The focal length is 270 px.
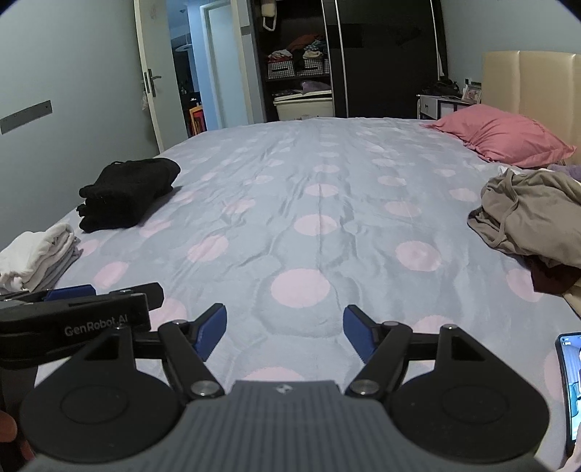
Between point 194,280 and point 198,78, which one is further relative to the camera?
point 198,78

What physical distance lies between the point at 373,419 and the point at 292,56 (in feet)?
9.371

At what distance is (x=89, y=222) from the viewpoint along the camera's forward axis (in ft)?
1.811

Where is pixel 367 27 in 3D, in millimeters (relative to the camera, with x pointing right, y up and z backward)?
(717, 1904, -1750)

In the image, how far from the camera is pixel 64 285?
0.384 m

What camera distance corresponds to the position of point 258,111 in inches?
93.02

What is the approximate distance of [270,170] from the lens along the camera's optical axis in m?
0.728

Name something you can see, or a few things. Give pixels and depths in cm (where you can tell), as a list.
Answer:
- pink pillow (500, 135): 69.1 cm
- phone (570, 392)

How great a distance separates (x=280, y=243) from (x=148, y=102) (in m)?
2.033

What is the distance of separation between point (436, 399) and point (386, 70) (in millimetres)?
2601

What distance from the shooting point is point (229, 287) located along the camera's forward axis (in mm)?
350

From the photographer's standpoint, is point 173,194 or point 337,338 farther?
point 173,194

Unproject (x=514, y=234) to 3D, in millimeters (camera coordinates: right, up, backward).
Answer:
(358, 17, -316)

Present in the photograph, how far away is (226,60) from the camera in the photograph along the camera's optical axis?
9.712ft

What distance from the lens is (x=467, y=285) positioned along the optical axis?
296 mm

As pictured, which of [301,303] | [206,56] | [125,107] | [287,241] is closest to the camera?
[301,303]

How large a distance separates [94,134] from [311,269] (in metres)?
1.952

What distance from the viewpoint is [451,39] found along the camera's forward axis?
1.537m
